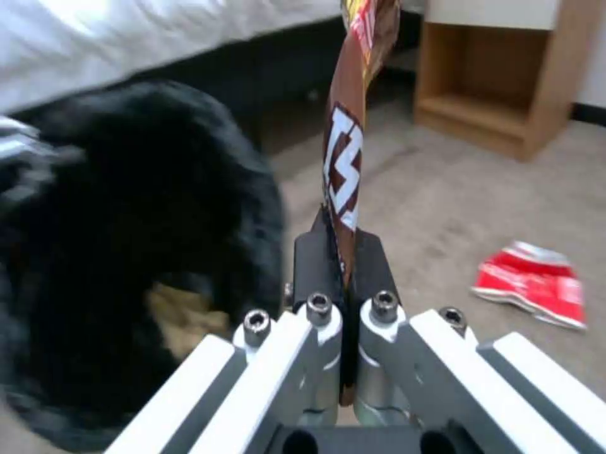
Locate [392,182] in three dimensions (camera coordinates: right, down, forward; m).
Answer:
(0.259, -0.099, 0.900)

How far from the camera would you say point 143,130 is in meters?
0.328

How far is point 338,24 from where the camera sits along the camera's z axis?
0.949 metres

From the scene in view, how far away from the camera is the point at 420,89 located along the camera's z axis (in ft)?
3.717

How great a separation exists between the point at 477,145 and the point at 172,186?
39.31 inches

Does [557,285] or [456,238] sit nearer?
[557,285]

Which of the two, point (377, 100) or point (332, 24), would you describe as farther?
point (377, 100)

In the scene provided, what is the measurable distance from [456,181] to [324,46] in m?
0.497

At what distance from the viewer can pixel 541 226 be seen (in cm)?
70.7

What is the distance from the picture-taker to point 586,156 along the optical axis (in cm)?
91.3

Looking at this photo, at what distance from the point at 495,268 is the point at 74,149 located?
2.200 ft

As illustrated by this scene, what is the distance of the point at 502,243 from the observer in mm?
677

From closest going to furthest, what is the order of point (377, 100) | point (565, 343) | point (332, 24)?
point (565, 343) → point (332, 24) → point (377, 100)

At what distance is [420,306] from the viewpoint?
57.7 centimetres

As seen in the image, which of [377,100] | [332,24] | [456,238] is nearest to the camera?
[456,238]

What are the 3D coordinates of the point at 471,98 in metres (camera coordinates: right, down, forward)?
(0.629, -0.366, 1.148)

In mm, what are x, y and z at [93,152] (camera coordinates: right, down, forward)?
(-225, -60, 324)

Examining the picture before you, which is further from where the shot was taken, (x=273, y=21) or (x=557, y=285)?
(x=273, y=21)

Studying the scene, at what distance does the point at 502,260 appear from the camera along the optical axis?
58.0 cm

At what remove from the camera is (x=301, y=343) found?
0.249 ft

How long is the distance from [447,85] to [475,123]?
27.5cm

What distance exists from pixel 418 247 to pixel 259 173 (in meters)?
0.495
